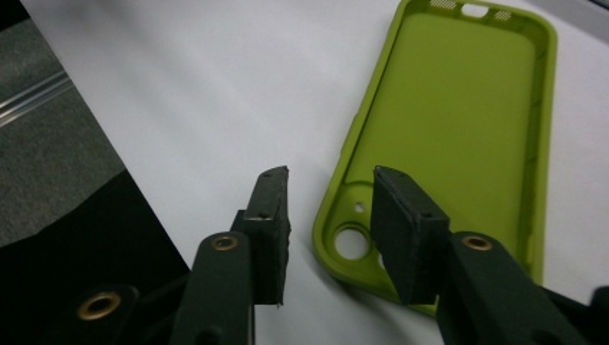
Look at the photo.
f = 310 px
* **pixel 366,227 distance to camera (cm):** 12.2
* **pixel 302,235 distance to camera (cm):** 12.2
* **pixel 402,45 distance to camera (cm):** 16.3
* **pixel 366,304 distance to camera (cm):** 11.0
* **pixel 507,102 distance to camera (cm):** 14.5
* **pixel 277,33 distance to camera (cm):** 17.0
